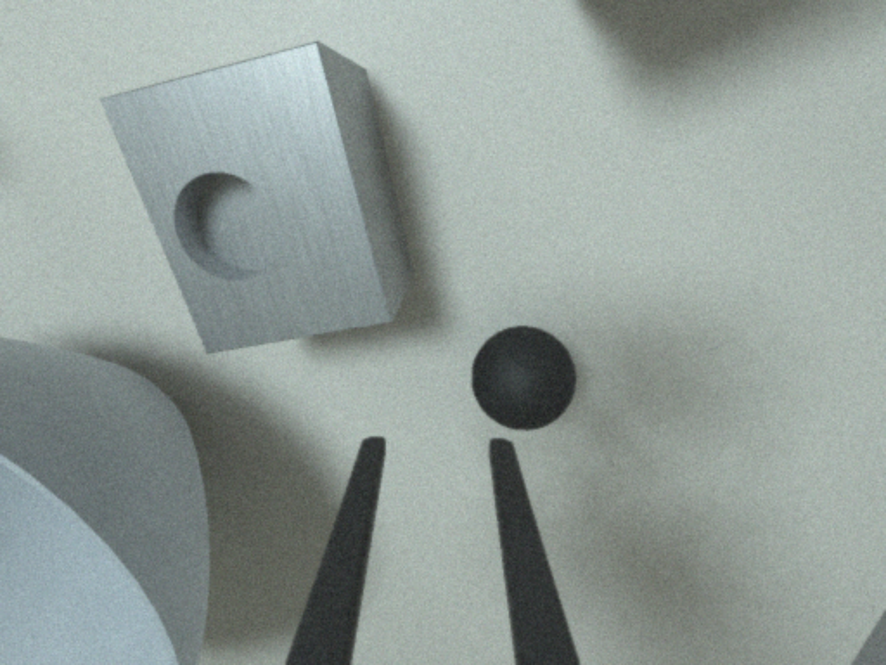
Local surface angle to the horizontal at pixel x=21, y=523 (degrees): 55
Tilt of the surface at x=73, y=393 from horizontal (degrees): 65
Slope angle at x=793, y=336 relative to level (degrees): 0
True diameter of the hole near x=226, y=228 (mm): 30
